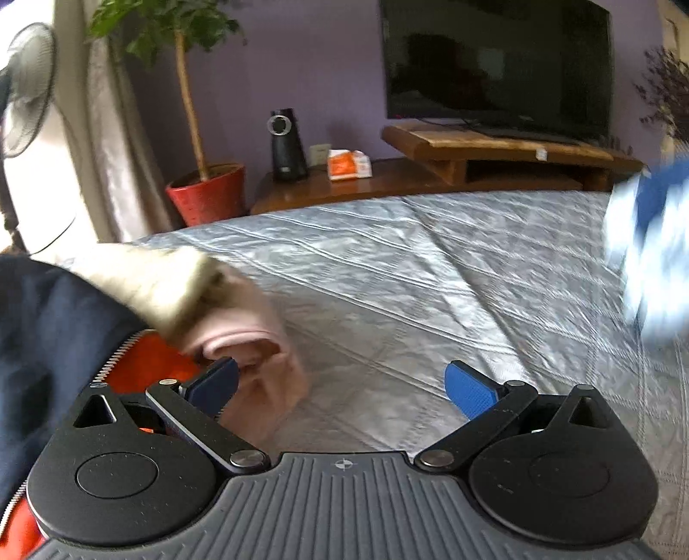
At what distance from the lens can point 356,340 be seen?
165mm

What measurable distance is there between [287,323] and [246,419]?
73 mm

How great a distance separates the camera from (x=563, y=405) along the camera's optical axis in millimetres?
62

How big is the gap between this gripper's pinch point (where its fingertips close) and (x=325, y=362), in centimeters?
2.7

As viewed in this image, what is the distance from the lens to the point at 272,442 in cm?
11.6

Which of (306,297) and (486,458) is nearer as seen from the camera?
(486,458)

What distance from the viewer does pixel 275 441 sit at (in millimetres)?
116

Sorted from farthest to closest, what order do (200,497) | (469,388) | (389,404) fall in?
1. (389,404)
2. (469,388)
3. (200,497)

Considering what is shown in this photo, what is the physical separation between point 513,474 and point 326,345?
0.131 meters

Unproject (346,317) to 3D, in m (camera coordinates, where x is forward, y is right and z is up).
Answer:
(0.182, 0.001, -0.021)

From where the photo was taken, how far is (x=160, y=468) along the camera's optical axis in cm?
4.3

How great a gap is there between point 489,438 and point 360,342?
111 millimetres

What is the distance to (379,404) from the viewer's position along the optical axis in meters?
0.128

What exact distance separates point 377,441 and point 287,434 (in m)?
0.042

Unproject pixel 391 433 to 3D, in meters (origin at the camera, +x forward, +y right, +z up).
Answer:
(0.115, 0.021, -0.068)

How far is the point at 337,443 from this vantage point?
11.4 cm

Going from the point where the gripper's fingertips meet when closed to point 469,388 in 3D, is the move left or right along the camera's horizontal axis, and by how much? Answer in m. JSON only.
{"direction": "right", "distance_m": 0.049}

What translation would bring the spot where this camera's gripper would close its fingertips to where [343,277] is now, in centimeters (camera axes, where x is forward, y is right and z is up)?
(8.7, -0.1, 4.0)

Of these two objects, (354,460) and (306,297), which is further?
(306,297)

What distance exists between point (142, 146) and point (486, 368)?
3.130 ft

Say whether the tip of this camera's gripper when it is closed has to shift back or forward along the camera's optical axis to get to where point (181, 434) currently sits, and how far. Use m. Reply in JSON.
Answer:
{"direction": "back", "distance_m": 0.071}

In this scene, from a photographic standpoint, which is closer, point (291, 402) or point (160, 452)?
point (160, 452)

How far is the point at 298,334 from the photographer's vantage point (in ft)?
0.568

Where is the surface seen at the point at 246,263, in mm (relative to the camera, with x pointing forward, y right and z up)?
(250, -92, 20)

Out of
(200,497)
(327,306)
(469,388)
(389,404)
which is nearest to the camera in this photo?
(200,497)

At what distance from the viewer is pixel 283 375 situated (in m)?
0.139

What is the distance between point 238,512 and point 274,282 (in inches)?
7.55
